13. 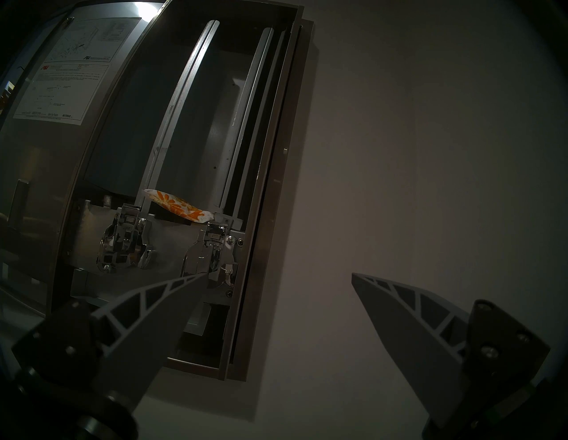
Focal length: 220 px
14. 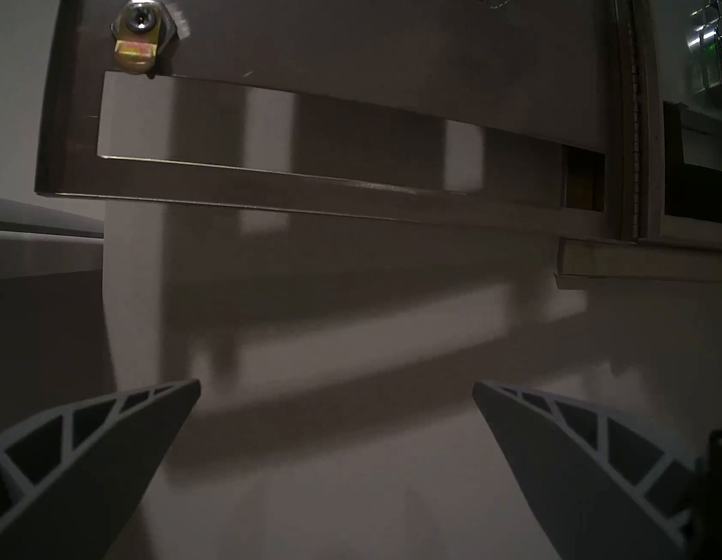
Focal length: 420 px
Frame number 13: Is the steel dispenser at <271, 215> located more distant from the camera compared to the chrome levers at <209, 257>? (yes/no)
Yes
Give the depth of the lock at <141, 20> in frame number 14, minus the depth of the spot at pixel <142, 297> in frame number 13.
2.9 inches
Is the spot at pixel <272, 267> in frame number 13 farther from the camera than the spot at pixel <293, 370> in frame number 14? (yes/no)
Yes
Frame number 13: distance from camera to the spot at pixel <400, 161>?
15.3 inches
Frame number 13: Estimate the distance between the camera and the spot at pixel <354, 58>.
16.8 inches
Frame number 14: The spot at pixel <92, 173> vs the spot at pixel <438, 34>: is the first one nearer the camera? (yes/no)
Yes
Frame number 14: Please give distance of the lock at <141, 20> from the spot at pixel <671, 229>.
11.6 inches
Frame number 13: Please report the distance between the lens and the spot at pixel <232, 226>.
12.0 inches
